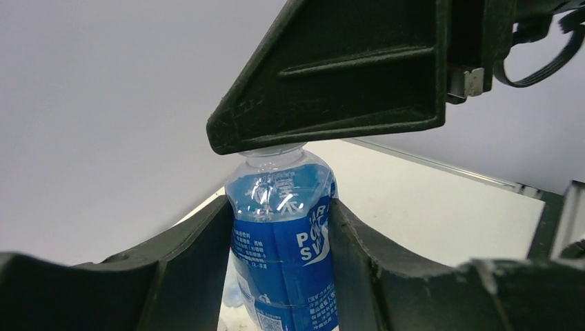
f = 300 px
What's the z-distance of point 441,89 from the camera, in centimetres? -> Point 441,89 sits about 8.9 cm away.
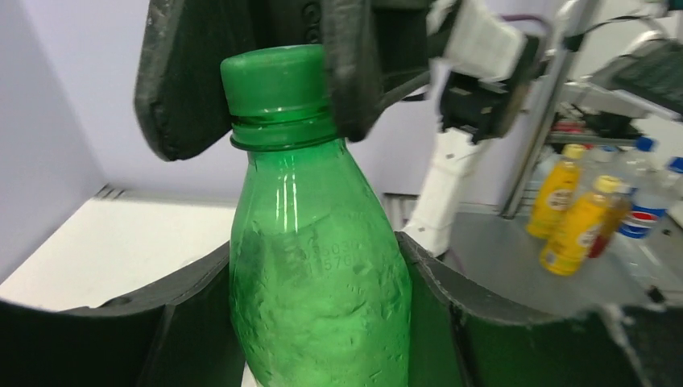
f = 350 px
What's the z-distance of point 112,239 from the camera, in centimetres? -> Point 112,239 sits about 75.5 cm away.
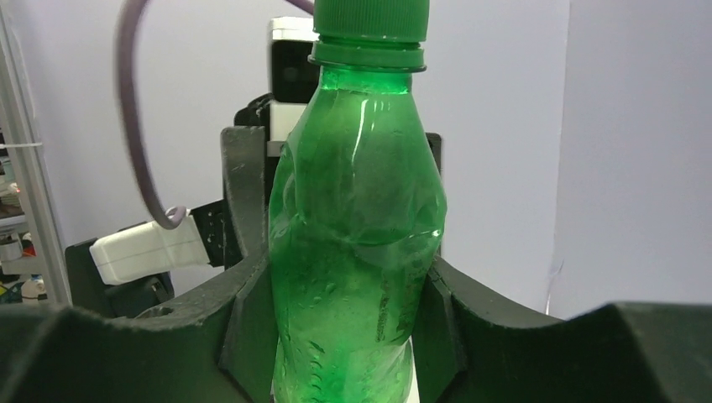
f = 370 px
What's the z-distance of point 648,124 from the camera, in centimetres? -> Point 648,124 sits about 65.6 cm away.
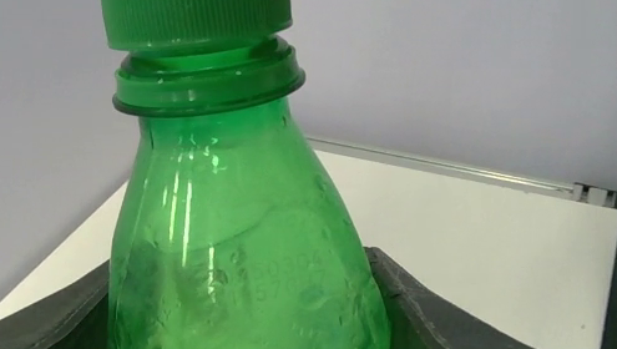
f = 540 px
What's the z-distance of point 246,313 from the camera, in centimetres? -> Point 246,313 sits about 8.3 cm away.
